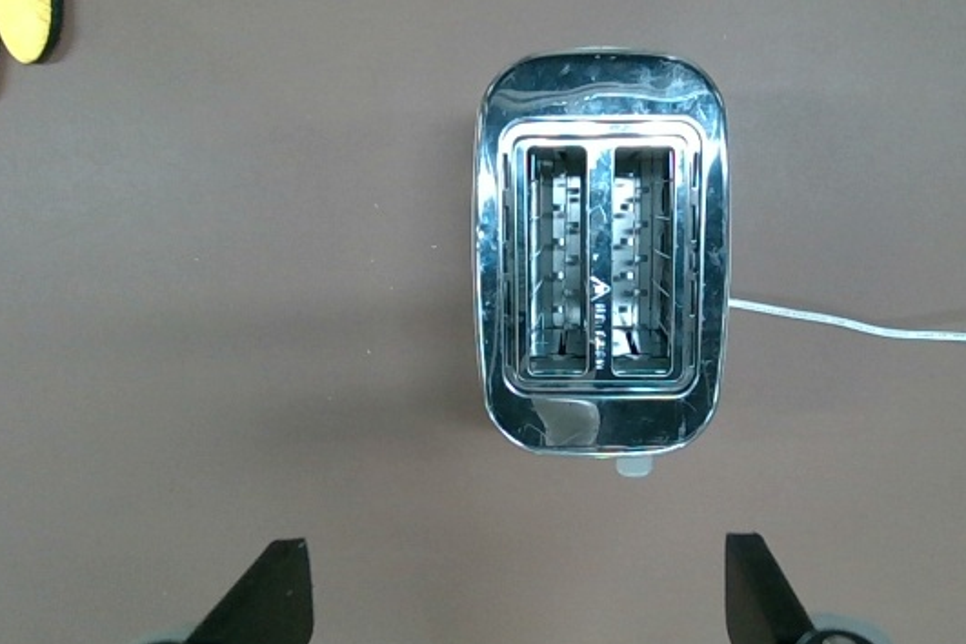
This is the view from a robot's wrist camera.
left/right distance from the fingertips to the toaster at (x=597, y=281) 0.033m right
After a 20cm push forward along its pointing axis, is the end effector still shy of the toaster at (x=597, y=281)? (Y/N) Y
